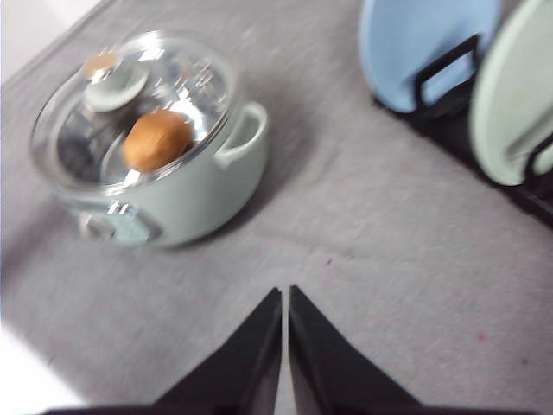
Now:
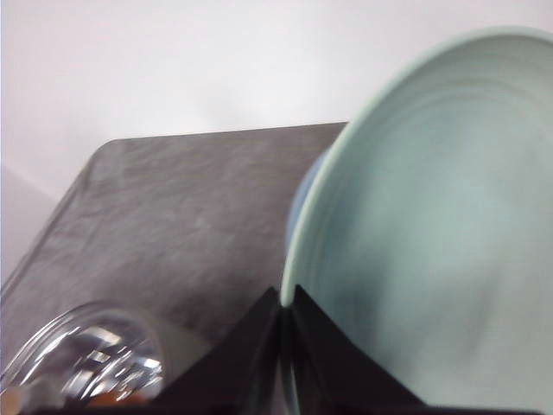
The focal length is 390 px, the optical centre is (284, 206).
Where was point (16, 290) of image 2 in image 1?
[50, 63]
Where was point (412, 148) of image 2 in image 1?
out of view
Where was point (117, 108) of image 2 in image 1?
out of view
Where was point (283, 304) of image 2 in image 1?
on the gripper
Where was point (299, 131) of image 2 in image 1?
out of view
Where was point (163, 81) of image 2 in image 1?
out of view
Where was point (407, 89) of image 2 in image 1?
out of view
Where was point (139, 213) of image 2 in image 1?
[185, 21]
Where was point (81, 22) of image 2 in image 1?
out of view
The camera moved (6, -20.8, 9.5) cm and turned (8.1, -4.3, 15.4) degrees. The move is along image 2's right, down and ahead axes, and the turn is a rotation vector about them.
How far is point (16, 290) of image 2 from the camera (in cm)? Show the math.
Same point in image 1: (50, 63)
Lens distortion: small
Corrected for the turn = (50, 63) rotated by (-8.1, 4.3, -15.4) degrees = (74, 185)
Parallax in y = 185 - 290 = -105 px
Pixels from centre = 185 - 206 = -21 px
Depth = (focal length * move down - pixels from centre * move ahead) / parallax = (390 * (-20.8) - (-21) * 9.5) / (-105) = (-8112 - (-199.5)) / (-105) = -7912.5 / (-105) = 75.4 cm
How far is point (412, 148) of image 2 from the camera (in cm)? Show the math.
Same point in image 1: out of view, so can't triangulate
Estimated depth ≈ 15.3 cm
